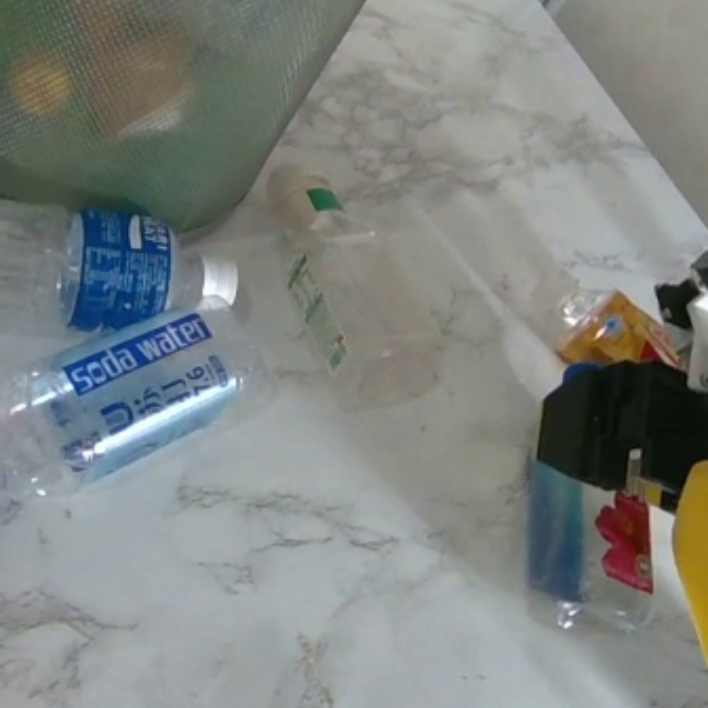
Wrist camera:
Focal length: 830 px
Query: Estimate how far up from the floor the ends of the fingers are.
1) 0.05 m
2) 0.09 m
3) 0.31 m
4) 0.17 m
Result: 3
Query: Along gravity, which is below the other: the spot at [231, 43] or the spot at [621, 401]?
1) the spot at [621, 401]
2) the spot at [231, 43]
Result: 1
